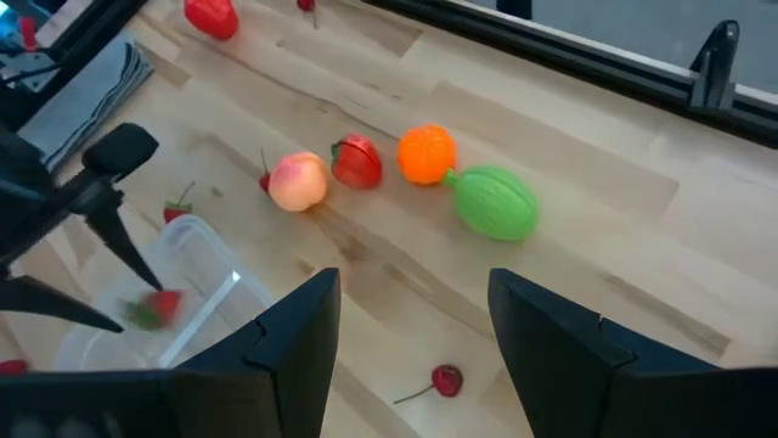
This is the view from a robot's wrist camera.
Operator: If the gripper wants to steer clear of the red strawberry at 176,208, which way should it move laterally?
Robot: right
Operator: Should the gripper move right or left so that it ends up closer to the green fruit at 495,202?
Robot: right
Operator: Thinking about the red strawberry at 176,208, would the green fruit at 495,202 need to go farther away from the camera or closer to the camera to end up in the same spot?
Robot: farther
